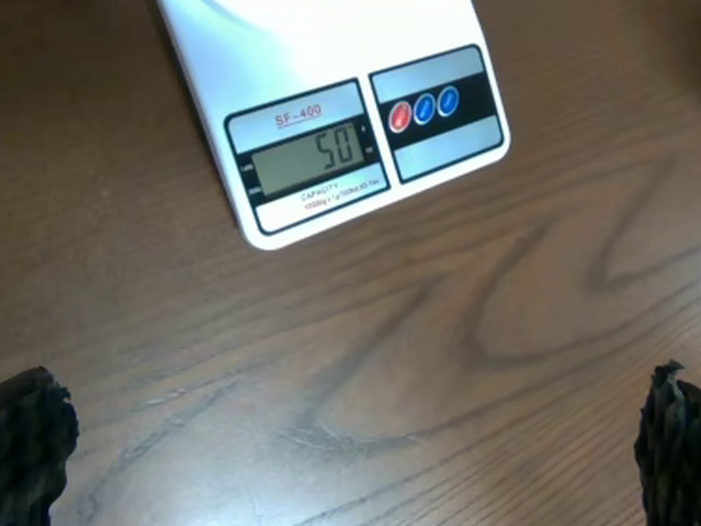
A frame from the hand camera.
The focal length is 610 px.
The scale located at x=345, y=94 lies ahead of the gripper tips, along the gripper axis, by 21cm.
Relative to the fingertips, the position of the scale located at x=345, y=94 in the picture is higher.
